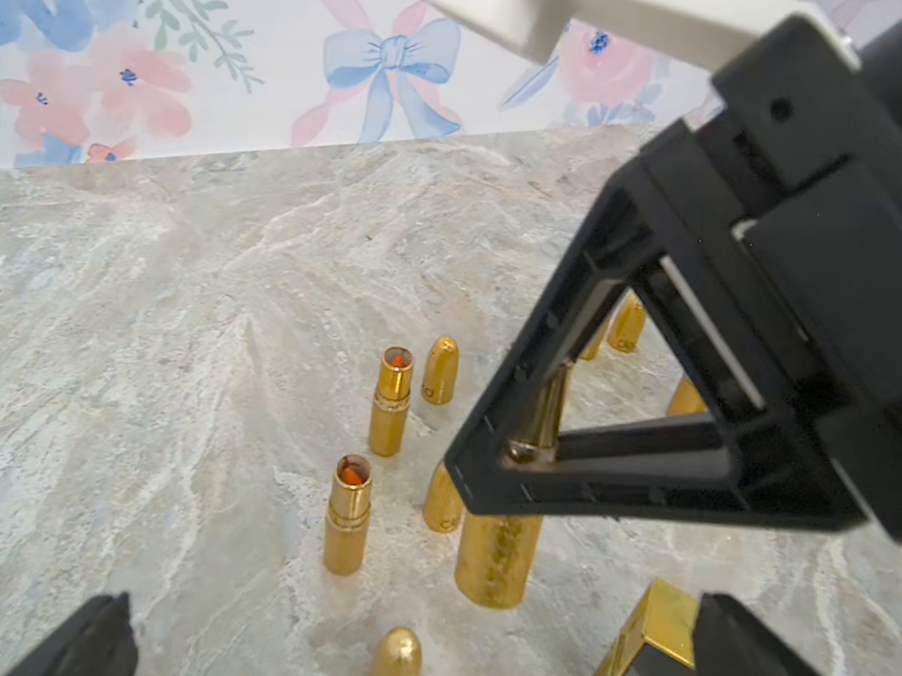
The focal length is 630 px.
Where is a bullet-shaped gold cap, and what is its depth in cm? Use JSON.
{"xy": [442, 358], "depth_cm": 36.2}
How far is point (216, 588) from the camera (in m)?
0.276
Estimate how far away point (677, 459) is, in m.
0.125
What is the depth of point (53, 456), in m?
0.315
